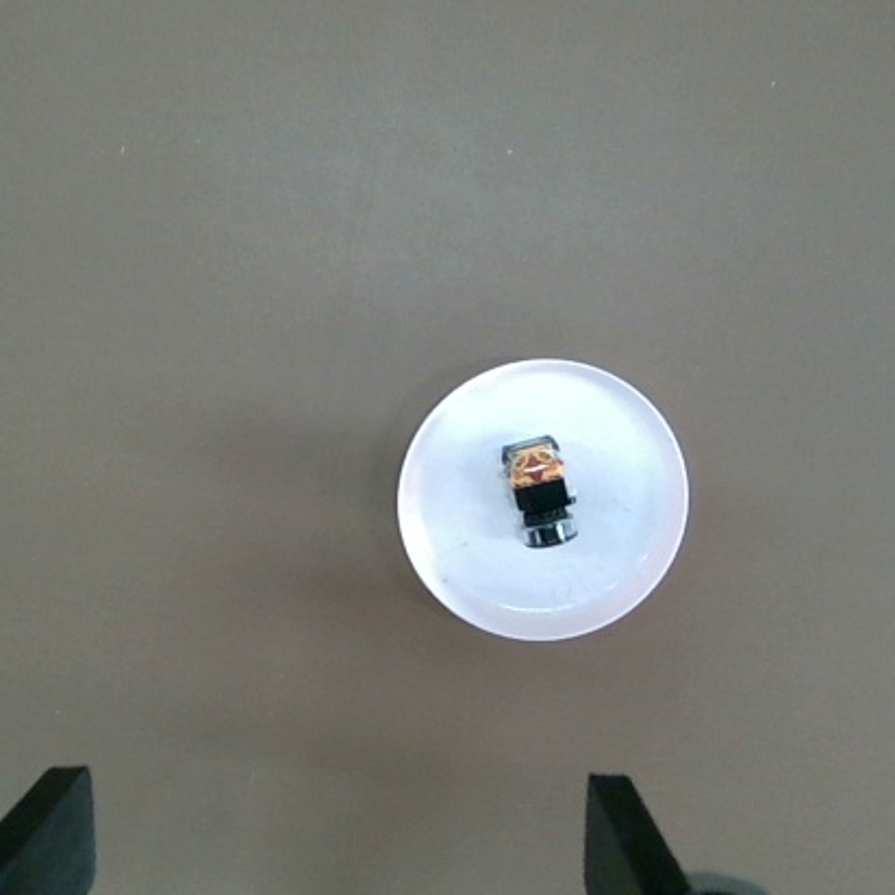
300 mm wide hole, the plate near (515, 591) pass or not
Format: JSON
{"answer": true}
